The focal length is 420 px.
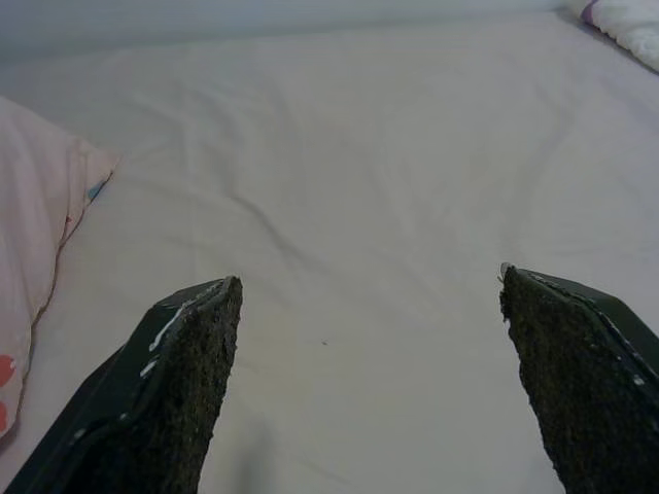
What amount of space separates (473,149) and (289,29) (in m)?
0.518

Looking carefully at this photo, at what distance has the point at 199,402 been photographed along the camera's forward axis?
3.05 inches

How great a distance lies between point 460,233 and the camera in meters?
0.437

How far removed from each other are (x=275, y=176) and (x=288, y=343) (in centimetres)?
22.1

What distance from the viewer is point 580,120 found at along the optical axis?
22.53 inches

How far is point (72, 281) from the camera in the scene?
42.1 cm

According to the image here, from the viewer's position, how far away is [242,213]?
1.531 ft

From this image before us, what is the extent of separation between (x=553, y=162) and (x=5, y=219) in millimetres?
584

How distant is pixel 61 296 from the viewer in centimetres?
41.0

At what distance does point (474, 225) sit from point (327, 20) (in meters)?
0.612

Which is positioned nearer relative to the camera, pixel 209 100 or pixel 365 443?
pixel 365 443

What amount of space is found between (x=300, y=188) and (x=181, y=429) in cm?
43.0

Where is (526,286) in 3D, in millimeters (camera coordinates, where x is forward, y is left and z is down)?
(94, -44, 9)

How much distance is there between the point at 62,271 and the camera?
0.429m

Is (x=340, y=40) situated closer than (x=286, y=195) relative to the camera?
No

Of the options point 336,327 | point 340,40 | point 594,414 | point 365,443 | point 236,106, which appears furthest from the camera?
point 340,40

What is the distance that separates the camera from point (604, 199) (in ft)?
1.538

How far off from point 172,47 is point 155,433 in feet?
2.920

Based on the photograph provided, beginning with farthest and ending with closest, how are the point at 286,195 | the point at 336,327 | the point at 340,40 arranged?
1. the point at 340,40
2. the point at 286,195
3. the point at 336,327

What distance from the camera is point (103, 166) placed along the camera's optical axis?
51.4cm

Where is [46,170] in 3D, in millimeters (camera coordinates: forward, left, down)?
(426, 296, -81)

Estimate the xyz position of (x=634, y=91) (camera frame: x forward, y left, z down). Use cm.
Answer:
(62.2, -45.6, -23.8)

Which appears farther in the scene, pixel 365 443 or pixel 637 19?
pixel 637 19
